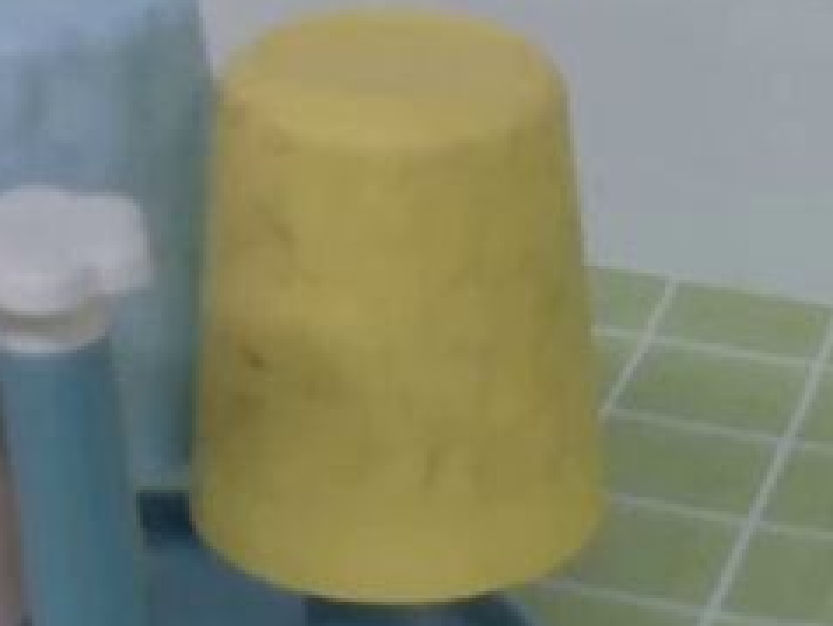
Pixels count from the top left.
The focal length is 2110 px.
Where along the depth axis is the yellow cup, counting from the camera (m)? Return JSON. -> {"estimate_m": 0.376}
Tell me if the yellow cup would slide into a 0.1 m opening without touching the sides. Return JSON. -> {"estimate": true}
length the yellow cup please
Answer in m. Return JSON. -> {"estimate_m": 0.106}
